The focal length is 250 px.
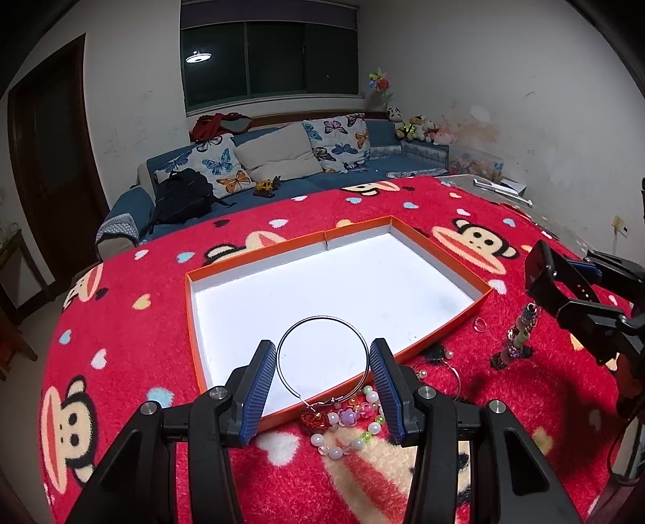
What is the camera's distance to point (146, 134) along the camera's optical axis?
122.3cm

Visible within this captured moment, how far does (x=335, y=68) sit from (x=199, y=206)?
247.9cm

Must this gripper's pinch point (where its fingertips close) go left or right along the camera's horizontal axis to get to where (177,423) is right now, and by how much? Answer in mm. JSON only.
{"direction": "left", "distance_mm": 49}

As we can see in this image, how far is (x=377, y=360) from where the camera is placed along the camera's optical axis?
0.107 meters

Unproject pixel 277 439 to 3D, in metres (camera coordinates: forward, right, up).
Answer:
(0.156, -0.034, -0.119)

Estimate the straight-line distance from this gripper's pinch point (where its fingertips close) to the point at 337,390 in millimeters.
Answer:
53

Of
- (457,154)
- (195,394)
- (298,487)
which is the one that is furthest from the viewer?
(457,154)

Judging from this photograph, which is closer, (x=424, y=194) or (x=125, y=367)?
(x=125, y=367)

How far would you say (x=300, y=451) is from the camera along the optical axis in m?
0.149

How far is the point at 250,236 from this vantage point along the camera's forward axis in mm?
380

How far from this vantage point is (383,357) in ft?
0.332

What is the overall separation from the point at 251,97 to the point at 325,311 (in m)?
2.702

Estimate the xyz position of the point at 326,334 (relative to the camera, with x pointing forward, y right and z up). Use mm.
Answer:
(231, 3, -51)

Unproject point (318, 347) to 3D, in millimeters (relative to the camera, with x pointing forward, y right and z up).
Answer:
(220, -4, -61)

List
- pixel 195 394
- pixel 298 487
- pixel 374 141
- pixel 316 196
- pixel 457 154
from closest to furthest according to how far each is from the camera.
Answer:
pixel 298 487 → pixel 195 394 → pixel 316 196 → pixel 457 154 → pixel 374 141

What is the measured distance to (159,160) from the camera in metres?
1.295

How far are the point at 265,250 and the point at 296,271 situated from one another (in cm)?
4.7

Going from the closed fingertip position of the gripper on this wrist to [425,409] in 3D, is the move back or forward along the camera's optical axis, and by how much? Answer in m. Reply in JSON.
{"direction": "back", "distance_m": 0.061}

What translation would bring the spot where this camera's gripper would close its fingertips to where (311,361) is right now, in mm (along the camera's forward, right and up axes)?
(79, -10, -36)

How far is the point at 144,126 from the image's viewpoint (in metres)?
1.176

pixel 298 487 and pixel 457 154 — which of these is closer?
pixel 298 487

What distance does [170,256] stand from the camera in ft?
1.144

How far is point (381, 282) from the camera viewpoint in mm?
287

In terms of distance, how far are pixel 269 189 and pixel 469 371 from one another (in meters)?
1.455

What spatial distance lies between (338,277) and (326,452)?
194mm

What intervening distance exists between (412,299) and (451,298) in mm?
52
